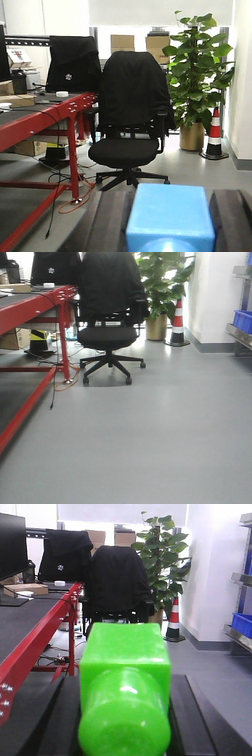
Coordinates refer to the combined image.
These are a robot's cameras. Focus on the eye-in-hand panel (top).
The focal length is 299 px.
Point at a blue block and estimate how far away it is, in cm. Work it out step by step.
Position in the image: (170, 225)
Edges: (126, 233), (214, 233)
Size in the image = 214 - 126 = 88 px
Physical size ≈ 2.5 cm
Depth = focal length * physical size / size in the image = 299 * 2.5 / 88 = 8.5 cm
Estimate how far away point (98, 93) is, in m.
2.415
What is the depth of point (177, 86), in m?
3.040
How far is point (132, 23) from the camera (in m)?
3.434
